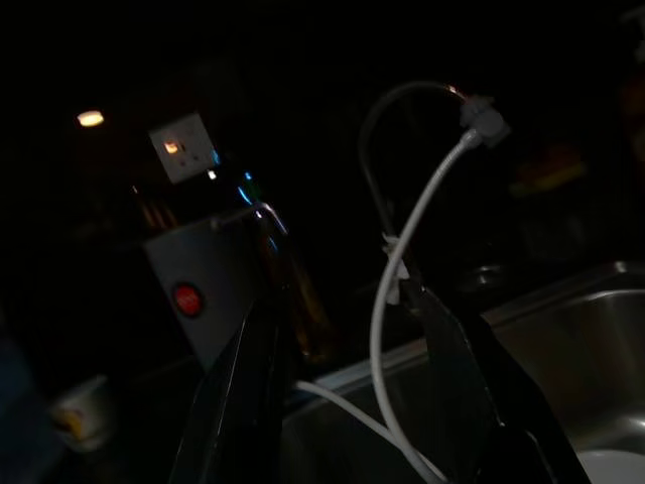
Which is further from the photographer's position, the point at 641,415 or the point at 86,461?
the point at 86,461

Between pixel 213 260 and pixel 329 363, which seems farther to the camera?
pixel 329 363

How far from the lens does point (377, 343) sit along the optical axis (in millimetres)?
421

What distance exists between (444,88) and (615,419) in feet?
1.442

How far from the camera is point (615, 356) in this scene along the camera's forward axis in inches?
18.57

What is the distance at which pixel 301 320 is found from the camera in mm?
553

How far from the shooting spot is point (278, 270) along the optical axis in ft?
1.780

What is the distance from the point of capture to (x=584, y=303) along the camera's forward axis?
482mm

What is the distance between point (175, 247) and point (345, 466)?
13.16 inches

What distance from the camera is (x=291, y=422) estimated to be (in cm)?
49.5

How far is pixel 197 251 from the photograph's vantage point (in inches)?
18.67

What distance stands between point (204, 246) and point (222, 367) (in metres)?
0.420

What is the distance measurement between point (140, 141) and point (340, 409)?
1.539ft

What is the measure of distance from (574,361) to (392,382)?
0.220 metres

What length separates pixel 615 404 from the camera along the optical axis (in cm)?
47.7

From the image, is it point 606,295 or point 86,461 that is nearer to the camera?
point 606,295

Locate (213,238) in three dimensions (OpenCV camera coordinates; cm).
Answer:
(-12.8, 0.3, 47.9)

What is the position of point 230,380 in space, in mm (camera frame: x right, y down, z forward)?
(-16, 25, 70)

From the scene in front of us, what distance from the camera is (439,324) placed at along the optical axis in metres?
0.091

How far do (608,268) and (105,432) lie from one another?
70.8 centimetres

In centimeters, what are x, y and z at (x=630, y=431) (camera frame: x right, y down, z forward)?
(35.6, 22.4, 46.6)
